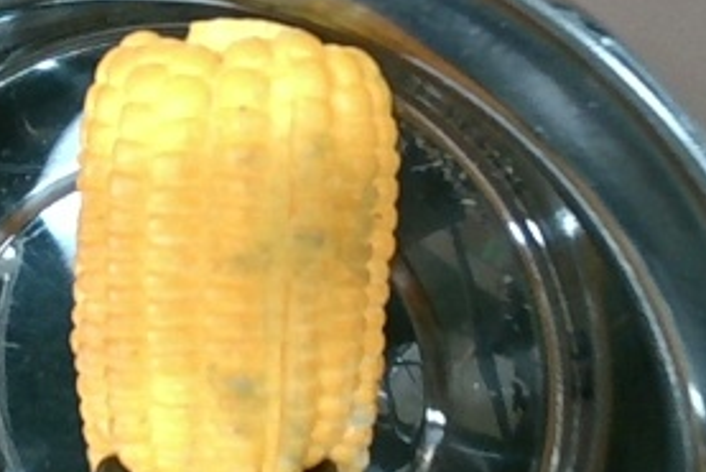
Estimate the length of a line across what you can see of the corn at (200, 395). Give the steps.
Actual size ≈ 4.9 cm
Edges: (80, 390), (373, 403)
Size in the image = √((373 − 80)² + (403 − 390)²) = 293 px
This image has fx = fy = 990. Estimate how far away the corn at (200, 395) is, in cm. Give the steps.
Distance = focal length × actual size ÷ size in the image = 990 × 4.9 ÷ 293 = 16.6 cm
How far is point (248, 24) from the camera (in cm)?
16.1
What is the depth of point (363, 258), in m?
0.164
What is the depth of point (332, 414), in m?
0.164
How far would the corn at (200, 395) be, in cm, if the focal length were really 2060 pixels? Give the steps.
Distance = focal length × actual size ÷ size in the image = 2060 × 4.9 ÷ 293 = 34.5 cm
